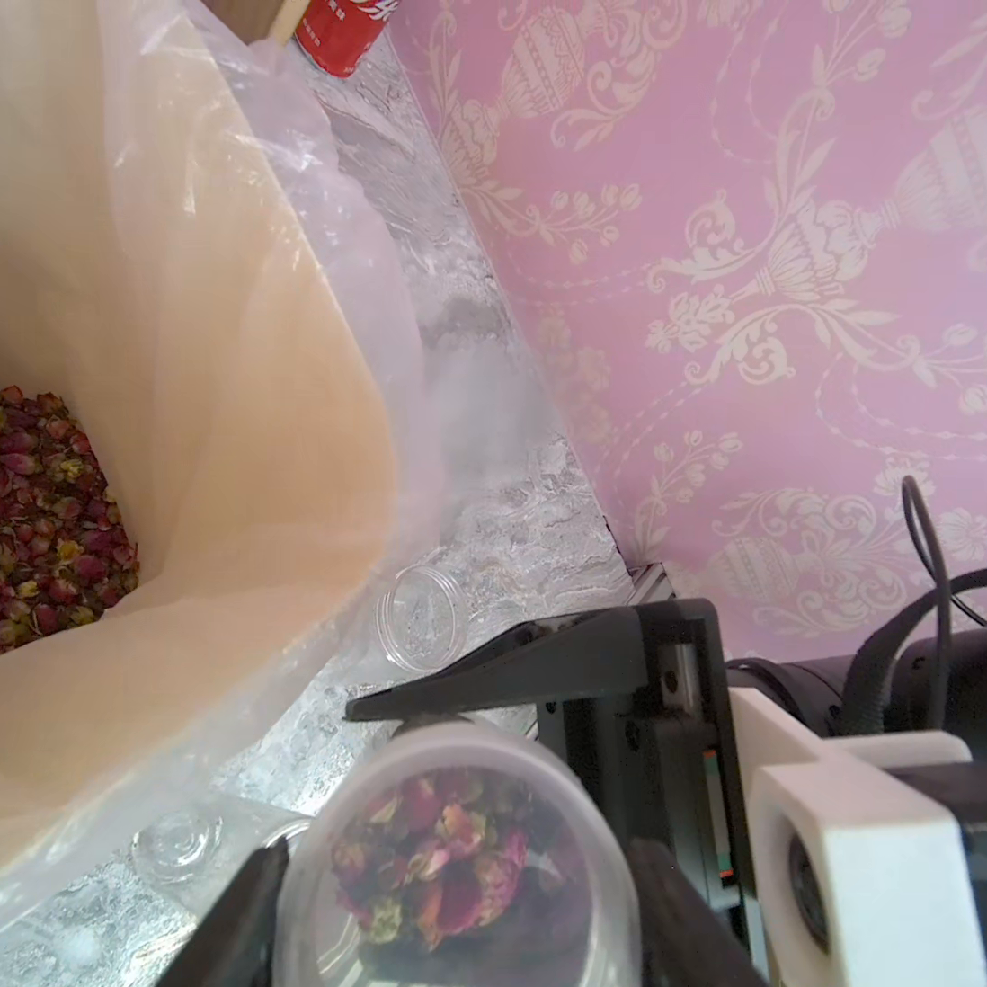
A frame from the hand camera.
Give me the fingertip distance to the translucent lid. Give it in mm. Reply in plain English.
Roughly 9 mm.
